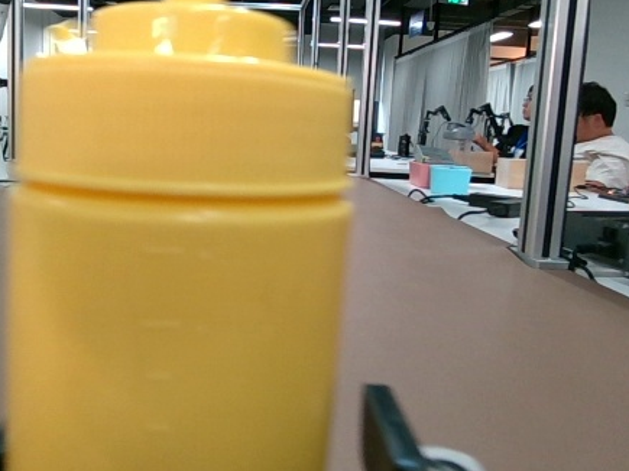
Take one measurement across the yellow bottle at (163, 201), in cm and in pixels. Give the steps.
Real size ≈ 5.4 cm
Edge pixels: (13, 199), (347, 204)
Apparent size = √((347 − 13)² + (204 − 199)²) = 334 px
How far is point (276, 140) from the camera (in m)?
0.082
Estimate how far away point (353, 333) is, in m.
0.432
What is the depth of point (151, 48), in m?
0.084
